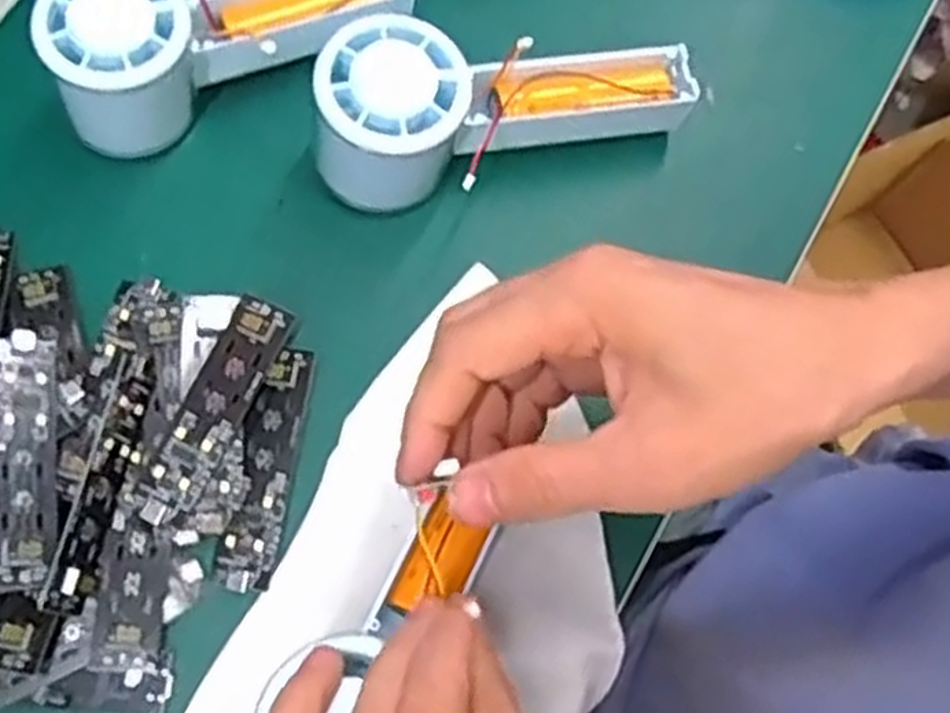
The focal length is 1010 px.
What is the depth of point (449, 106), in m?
0.36
